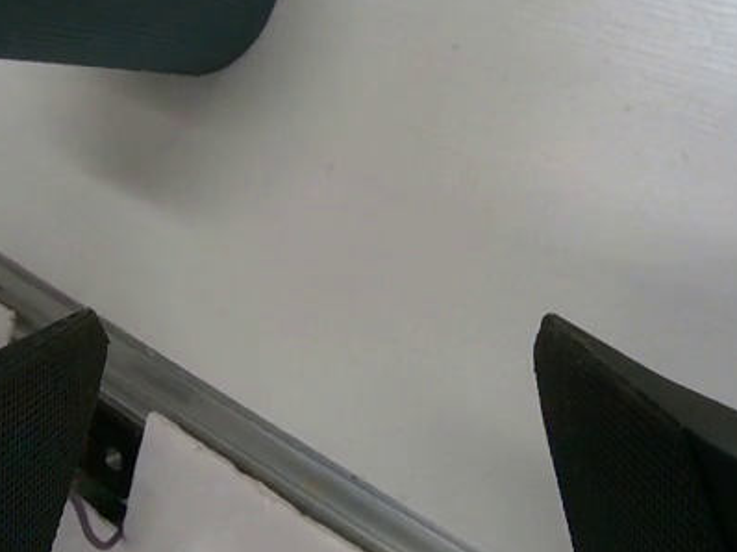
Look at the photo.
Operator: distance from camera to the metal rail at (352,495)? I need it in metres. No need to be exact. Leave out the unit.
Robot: 0.54
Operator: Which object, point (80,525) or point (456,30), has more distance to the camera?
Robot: point (80,525)
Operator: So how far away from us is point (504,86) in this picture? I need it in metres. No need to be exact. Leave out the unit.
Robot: 0.45
